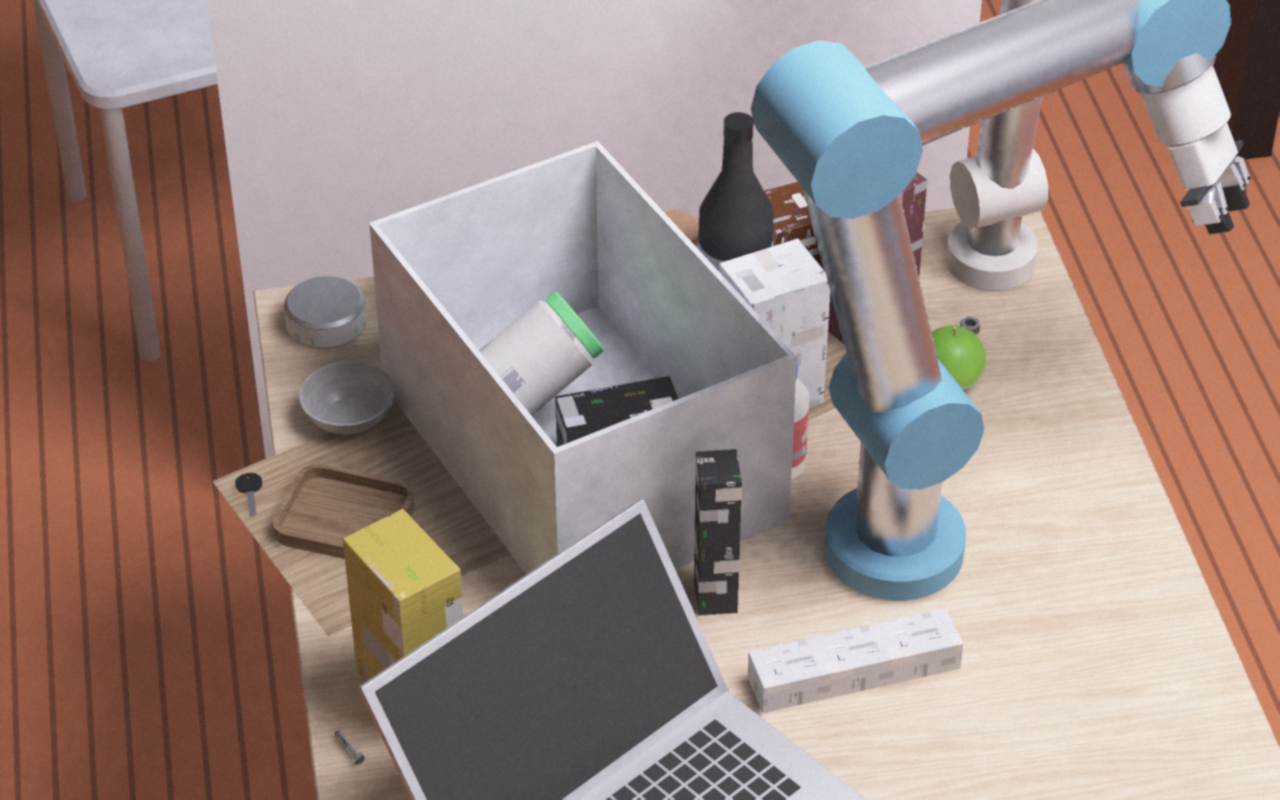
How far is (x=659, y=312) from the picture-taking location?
2.95 m

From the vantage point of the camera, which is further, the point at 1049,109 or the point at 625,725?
the point at 1049,109

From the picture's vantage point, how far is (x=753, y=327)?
2758 mm

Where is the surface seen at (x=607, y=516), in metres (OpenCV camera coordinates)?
(-0.031, 0.109, 2.707)

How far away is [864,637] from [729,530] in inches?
6.36

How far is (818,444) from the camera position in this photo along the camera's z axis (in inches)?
115.66

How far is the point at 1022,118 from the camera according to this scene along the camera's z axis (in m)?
2.96

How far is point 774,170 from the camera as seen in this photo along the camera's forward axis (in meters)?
3.51

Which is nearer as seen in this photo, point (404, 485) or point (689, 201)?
point (404, 485)

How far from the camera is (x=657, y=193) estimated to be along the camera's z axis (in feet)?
11.48

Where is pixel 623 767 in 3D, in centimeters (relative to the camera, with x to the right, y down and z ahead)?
(-1.5, 33.3, 261.2)

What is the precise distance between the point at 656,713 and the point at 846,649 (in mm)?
192

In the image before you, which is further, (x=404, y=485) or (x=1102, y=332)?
(x=1102, y=332)

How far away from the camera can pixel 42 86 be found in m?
4.42

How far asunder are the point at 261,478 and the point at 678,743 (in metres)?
0.55

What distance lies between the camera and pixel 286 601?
3629 mm

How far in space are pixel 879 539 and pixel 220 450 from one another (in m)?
1.33

